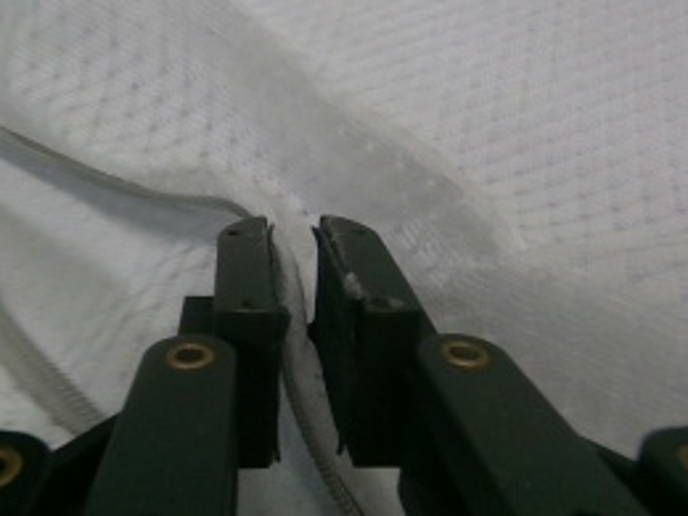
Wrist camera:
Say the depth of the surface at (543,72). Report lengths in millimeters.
153
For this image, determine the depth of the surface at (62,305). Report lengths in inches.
3.9
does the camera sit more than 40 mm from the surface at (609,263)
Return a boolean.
true
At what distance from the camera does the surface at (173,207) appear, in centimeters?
11.9
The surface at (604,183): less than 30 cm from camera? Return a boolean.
true
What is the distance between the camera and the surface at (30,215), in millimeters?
114
